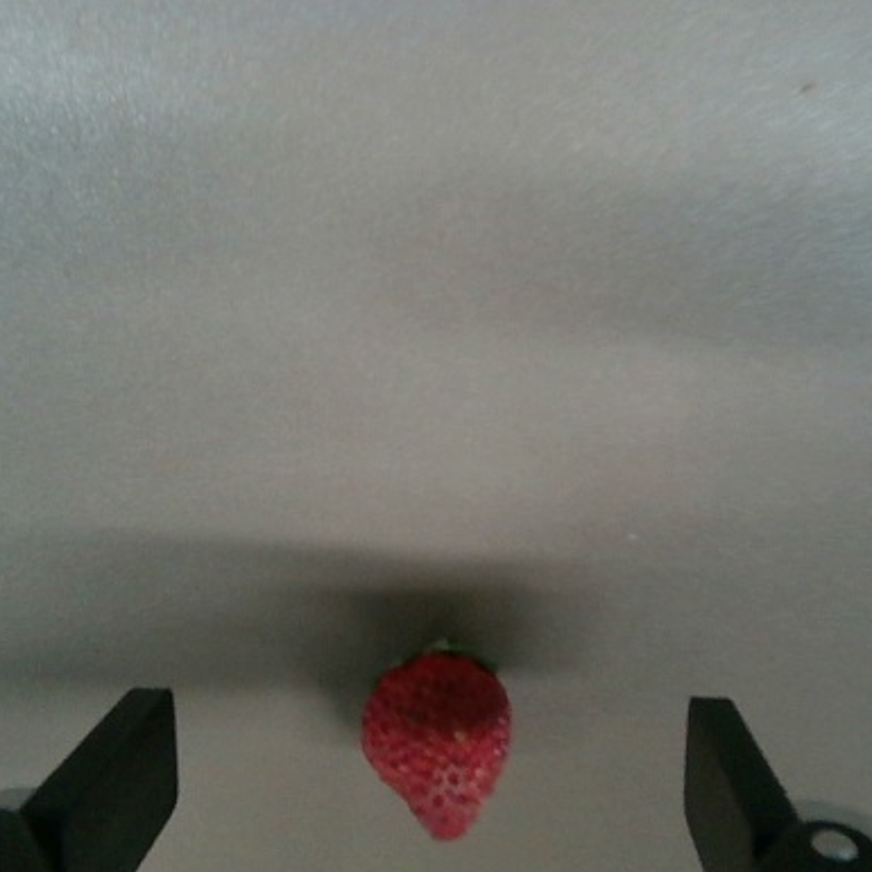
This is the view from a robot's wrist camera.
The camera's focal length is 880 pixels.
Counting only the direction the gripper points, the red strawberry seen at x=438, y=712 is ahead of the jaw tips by 8 millimeters.
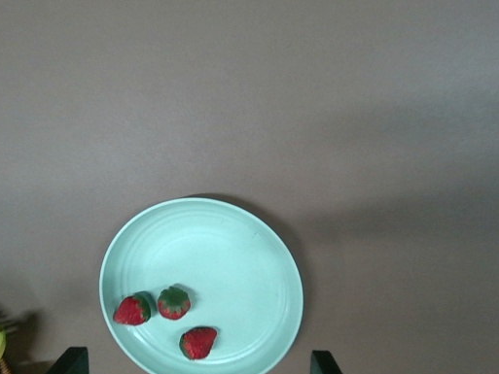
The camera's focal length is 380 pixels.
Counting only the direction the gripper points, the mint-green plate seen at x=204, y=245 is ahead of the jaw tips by 211 millimeters.
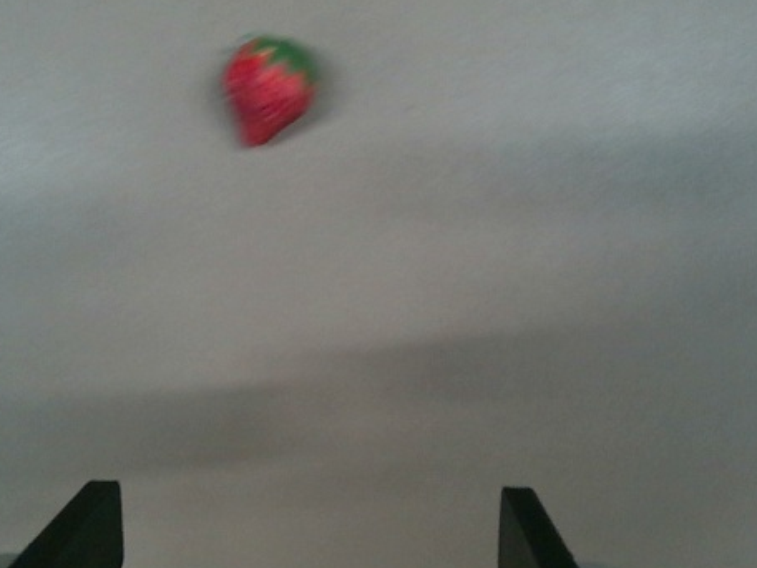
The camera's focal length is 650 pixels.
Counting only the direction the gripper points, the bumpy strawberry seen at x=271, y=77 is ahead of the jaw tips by 62 millimeters.
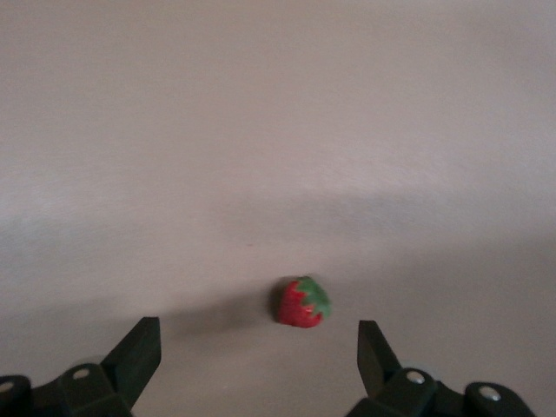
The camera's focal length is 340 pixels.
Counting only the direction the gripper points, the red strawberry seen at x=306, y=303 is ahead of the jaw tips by 46 millimeters.
